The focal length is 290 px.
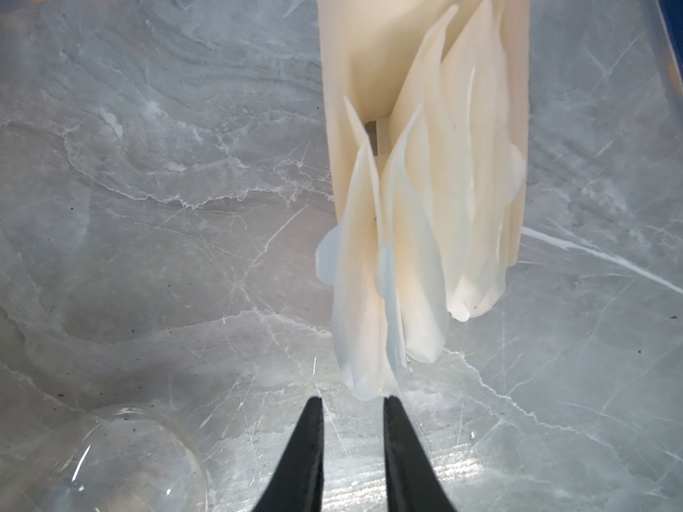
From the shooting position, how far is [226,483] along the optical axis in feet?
0.693

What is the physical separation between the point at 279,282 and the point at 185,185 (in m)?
0.094

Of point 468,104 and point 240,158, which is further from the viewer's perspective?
point 240,158

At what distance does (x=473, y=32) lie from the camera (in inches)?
3.19

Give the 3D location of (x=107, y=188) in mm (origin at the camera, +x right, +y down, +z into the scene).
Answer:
(-169, -46, 219)

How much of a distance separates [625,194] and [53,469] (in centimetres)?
44.2

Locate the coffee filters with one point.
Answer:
(407, 266)

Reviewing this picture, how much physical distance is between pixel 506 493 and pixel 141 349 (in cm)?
27.0

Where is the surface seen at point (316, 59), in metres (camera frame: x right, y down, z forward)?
(-0.017, -0.131, 0.203)

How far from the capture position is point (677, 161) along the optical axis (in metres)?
0.179

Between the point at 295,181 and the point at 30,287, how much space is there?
0.208 metres

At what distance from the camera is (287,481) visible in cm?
6.5

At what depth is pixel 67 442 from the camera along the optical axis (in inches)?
8.78

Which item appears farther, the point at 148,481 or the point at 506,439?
the point at 148,481

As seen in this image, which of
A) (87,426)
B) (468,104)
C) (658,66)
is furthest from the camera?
(87,426)

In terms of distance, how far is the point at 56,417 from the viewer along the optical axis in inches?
8.81

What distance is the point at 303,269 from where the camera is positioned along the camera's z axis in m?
0.205

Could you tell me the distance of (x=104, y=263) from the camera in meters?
0.219
